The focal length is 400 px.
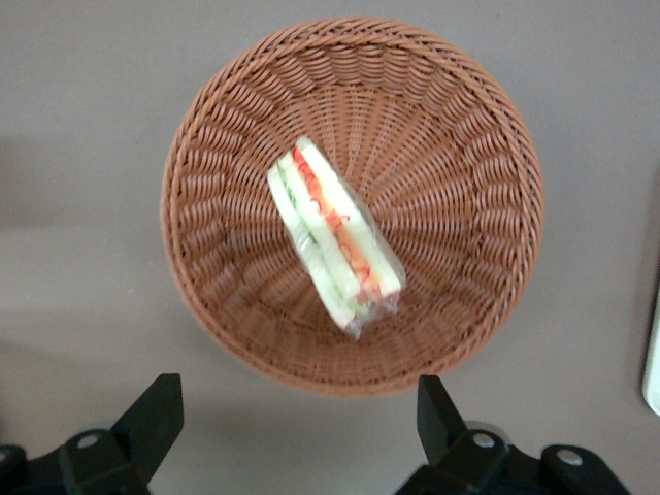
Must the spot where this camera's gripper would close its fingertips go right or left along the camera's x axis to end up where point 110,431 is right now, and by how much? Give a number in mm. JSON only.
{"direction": "left", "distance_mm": 50}

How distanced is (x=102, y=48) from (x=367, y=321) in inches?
12.37

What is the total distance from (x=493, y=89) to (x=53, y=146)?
0.369 meters

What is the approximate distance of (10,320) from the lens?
39.4cm

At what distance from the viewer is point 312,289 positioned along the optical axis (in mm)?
360

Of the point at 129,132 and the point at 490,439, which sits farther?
the point at 129,132

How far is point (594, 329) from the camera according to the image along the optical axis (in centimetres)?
37.5

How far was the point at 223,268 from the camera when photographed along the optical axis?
1.153 feet

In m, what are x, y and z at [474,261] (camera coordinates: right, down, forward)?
(0.122, 0.007, 0.342)

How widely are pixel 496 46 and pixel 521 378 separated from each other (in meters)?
0.303

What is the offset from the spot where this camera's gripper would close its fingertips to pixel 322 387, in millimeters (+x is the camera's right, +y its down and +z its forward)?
(3, 61, 175)

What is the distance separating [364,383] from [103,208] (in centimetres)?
28.3

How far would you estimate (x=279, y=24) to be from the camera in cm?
32.4

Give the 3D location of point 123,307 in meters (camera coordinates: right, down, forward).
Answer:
(-0.204, 0.053, 0.387)

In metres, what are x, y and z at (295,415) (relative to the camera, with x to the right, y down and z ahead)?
(-0.038, 0.166, 0.408)

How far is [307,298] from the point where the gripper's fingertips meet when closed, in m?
0.202

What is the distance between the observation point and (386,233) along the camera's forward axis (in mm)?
345

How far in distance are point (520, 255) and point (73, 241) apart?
392 mm

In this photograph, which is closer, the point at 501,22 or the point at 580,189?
the point at 501,22

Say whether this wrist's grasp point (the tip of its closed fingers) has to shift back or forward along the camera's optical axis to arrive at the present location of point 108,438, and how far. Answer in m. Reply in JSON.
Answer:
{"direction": "back", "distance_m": 0.058}

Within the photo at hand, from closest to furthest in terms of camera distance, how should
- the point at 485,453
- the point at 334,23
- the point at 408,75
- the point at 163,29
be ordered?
the point at 485,453 < the point at 334,23 < the point at 408,75 < the point at 163,29

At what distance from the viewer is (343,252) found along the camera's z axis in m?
0.257

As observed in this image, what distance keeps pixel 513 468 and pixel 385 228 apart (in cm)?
25.7

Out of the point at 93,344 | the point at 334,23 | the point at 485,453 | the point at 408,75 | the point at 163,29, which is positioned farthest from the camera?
the point at 93,344

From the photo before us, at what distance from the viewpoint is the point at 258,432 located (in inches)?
16.33

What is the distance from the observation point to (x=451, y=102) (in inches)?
11.86

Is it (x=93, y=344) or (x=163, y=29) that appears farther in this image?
(x=93, y=344)
